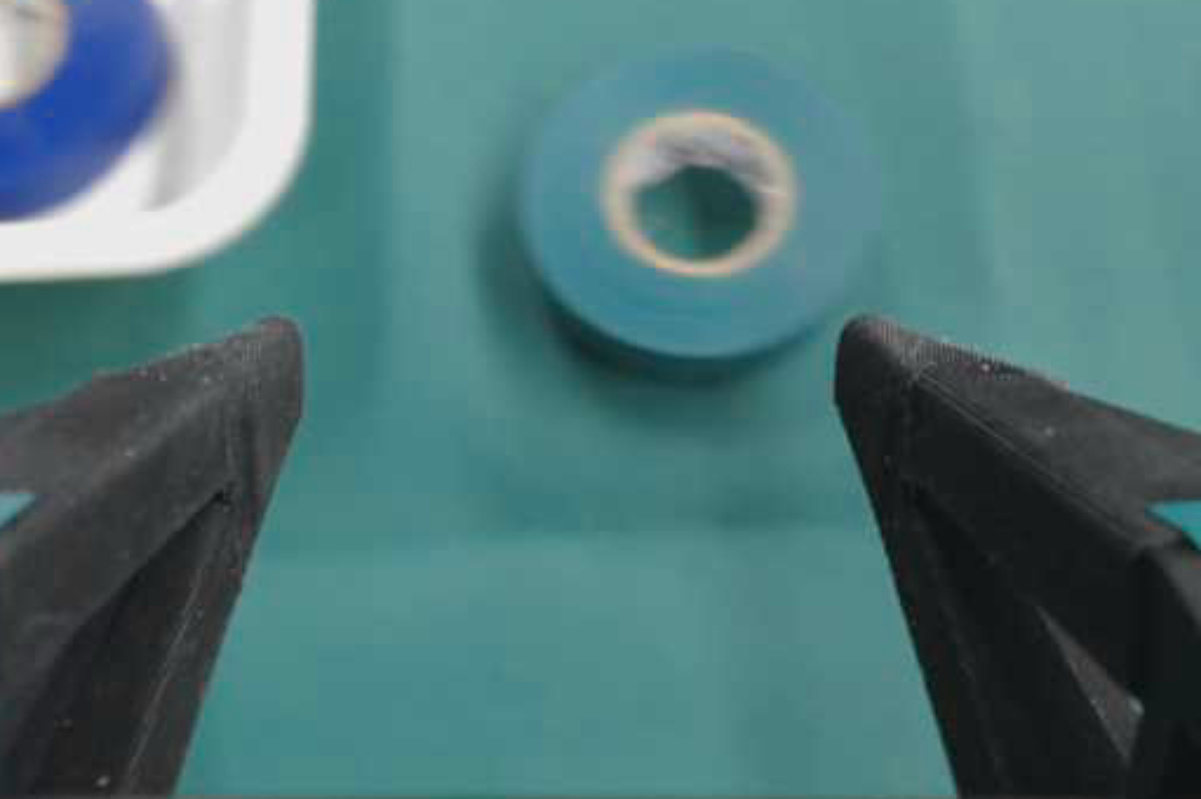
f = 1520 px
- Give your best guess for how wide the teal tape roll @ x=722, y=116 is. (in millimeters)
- ~70 millimeters.
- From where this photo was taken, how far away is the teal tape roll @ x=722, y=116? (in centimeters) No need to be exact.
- ~32 centimeters.
